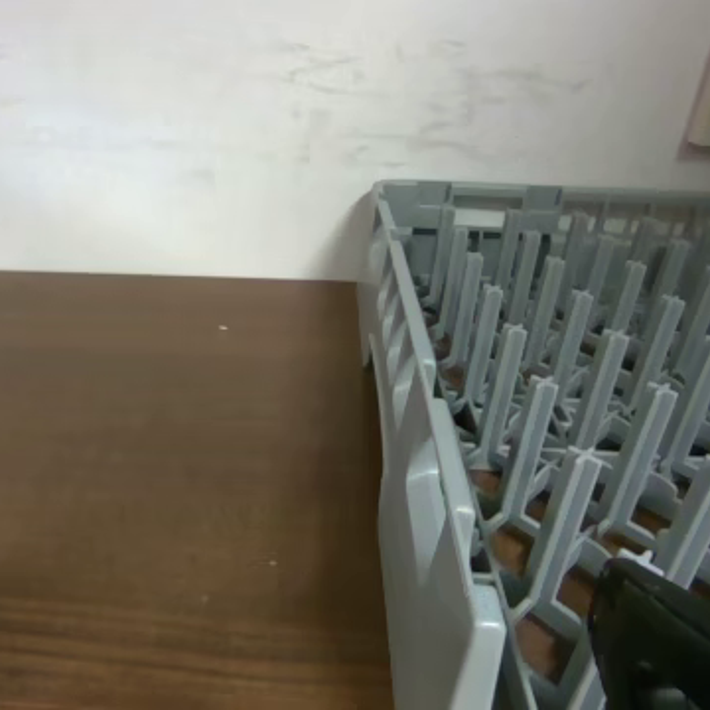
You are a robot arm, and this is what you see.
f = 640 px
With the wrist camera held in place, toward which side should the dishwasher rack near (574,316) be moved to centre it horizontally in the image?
left
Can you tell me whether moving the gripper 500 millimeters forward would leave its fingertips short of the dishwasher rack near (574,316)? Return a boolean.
False
